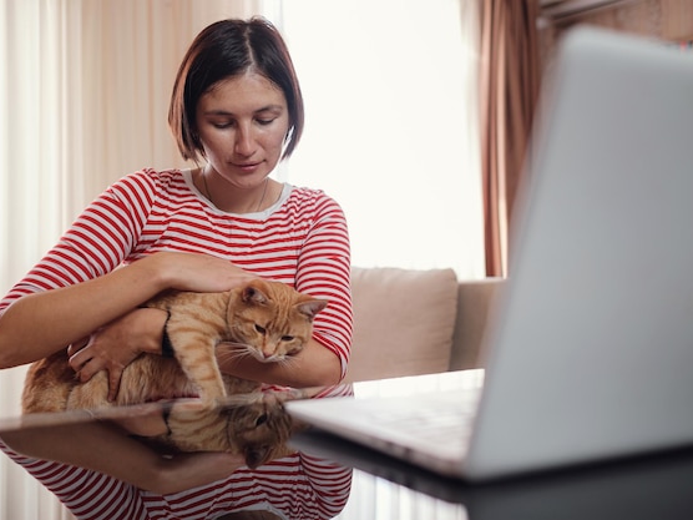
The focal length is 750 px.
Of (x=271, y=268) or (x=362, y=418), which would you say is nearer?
(x=362, y=418)

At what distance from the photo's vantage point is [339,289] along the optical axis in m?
1.44

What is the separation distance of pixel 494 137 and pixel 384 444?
3568 millimetres

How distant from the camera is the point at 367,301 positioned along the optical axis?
2375 millimetres

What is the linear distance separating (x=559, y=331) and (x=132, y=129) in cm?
264

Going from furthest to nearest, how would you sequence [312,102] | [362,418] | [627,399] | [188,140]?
[312,102]
[188,140]
[362,418]
[627,399]

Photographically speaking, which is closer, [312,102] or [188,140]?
[188,140]

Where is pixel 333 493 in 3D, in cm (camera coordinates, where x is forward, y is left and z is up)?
(46, 1, -14)

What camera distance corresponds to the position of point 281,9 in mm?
3202

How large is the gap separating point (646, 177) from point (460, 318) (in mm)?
2147

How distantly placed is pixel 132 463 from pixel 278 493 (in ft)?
0.39

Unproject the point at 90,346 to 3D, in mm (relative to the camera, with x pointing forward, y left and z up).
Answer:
(1153, 395, -133)

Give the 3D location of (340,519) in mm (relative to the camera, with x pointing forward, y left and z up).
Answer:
(427, 3, -147)

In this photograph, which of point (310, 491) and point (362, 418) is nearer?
point (310, 491)

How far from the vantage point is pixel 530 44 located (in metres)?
4.12

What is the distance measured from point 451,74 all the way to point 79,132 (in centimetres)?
191

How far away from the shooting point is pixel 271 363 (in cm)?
125

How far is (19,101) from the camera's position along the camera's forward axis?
103 inches

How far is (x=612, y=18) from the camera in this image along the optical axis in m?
4.03

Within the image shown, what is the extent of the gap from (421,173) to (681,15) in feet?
4.88

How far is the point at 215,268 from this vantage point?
4.02 ft

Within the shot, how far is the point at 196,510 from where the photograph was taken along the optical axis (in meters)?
0.42

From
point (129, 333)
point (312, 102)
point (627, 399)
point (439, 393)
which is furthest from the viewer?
point (312, 102)
